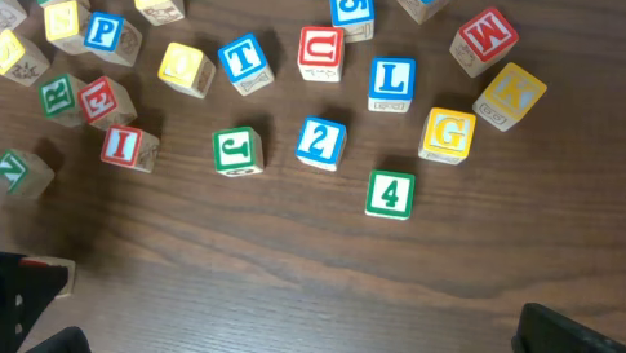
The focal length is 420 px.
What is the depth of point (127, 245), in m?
0.348
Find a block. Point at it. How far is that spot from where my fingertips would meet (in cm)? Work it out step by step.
Where the fingertips would meet: at (289, 352), depth ≈ 9.5 cm
Block: at (516, 89), depth ≈ 27.8 cm
Ahead = object depth - fingertip depth = 27.8 - 9.5 = 18.3 cm
Right of the fingertips ≈ 15.2 cm
Down from the fingertips ≈ -10.7 cm
Distance = sqrt(ahead^2 + right^2 + down^2) = sqrt(18.3^2 + 15.2^2 + (-10.7)^2) = 26.1 cm
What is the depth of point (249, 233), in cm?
33.1
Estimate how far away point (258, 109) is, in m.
0.339
